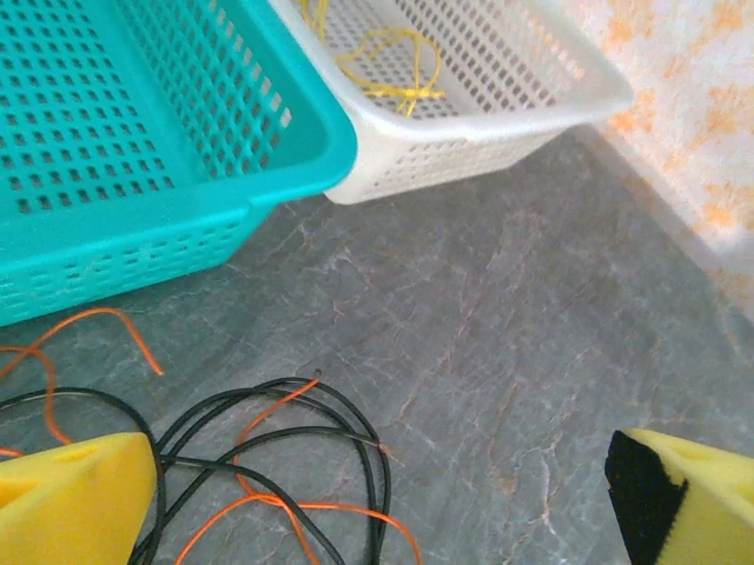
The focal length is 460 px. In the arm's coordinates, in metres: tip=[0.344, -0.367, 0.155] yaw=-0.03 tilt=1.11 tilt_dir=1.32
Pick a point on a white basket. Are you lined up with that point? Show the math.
White basket: at (524, 77)
Spot straight below the gripper: (251, 534)
Offset right in the image ≈ 0.166 m
Offset up in the image ≈ 0.344 m
Image right, in the arm's axes = (cos(yaw), sin(yaw)) = (cos(-0.03), sin(-0.03)) = (1.000, -0.030)
Image up, in the arm's axes = (-sin(yaw), cos(yaw)) = (0.030, 1.000)
Move = offset right * image right + offset up * image up = 0.166 * (1.000, -0.030) + 0.344 * (0.030, 1.000) = (0.176, 0.339) m
New position = tip + move = (0.344, -0.367) + (0.176, 0.339) = (0.520, -0.028) m
Length of the move = sqrt(0.176^2 + 0.339^2) = 0.382 m
Lined up (within 0.02 m)? 0.382 >= 0.02, so no
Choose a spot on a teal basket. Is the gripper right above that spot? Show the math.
Teal basket: at (160, 120)
Spot straight below the gripper: (251, 534)
Offset right in the image ≈ -0.093 m
Offset up in the image ≈ 0.226 m
Image right, in the arm's axes = (cos(yaw), sin(yaw)) = (cos(-0.03), sin(-0.03)) = (1.000, -0.030)
Image up, in the arm's axes = (-sin(yaw), cos(yaw)) = (0.030, 1.000)
Move = offset right * image right + offset up * image up = -0.093 * (1.000, -0.030) + 0.226 * (0.030, 1.000) = (-0.086, 0.229) m
New position = tip + move = (0.344, -0.367) + (-0.086, 0.229) = (0.258, -0.138) m
Length of the move = sqrt((-0.086)^2 + 0.229^2) = 0.245 m
Lined up (within 0.02 m)? 0.245 >= 0.02, so no
